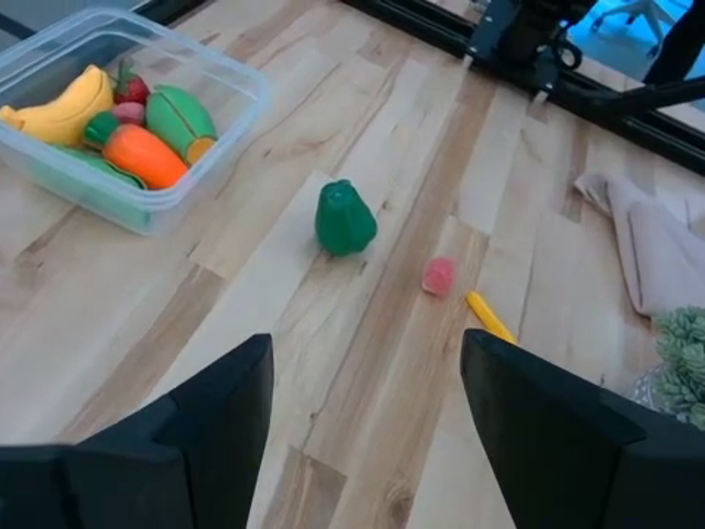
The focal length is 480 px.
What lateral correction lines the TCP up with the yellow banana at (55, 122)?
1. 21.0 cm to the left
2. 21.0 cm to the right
1
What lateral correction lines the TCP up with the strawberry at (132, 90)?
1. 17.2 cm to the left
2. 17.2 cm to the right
1
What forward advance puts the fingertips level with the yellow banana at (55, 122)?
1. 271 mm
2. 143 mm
1
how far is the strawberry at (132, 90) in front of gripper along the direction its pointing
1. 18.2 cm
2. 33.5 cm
2
